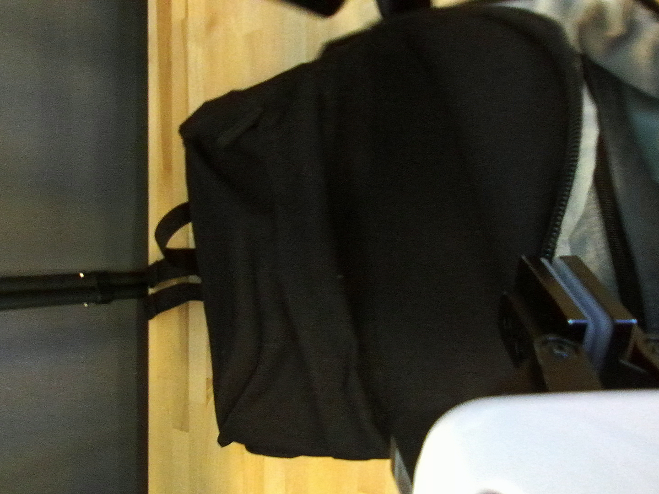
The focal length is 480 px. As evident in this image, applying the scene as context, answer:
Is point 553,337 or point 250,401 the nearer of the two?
point 553,337

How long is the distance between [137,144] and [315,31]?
15.71 inches

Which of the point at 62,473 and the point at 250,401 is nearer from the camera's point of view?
the point at 250,401

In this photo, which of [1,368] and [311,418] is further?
[1,368]

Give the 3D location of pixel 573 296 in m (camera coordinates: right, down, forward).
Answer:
(0.067, 0.013, 0.128)

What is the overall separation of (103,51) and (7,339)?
1.374 feet

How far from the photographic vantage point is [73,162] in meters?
0.681

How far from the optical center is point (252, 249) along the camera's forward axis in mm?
379

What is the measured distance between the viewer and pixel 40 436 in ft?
2.079

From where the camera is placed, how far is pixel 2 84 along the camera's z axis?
24.29 inches

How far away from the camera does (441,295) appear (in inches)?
11.35

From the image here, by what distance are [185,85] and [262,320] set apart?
0.342 m

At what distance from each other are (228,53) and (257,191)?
0.242 meters

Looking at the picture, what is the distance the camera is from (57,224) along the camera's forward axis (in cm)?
66.1

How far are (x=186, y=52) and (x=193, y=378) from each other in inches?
15.01

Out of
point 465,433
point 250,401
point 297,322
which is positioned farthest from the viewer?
point 250,401

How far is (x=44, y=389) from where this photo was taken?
0.637 m

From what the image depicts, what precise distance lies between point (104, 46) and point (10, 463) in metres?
0.571

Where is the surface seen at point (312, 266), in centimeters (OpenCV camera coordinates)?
(-1.2, 1.4, 34.4)

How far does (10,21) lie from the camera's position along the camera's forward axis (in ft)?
2.058

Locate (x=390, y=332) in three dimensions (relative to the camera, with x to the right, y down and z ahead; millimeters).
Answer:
(40, 55, 307)

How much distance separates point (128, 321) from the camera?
0.732 m

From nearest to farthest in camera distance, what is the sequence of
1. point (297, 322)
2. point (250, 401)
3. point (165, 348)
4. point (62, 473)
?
point (297, 322) → point (250, 401) → point (165, 348) → point (62, 473)
